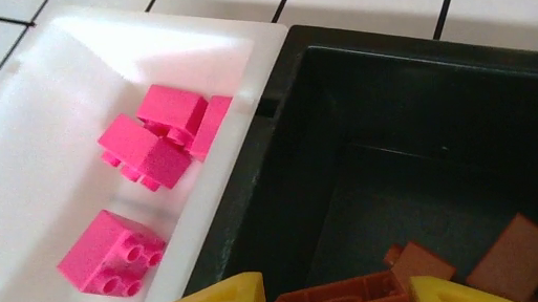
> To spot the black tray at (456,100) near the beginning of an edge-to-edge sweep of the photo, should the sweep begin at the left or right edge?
right
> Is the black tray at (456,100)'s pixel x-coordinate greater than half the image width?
yes
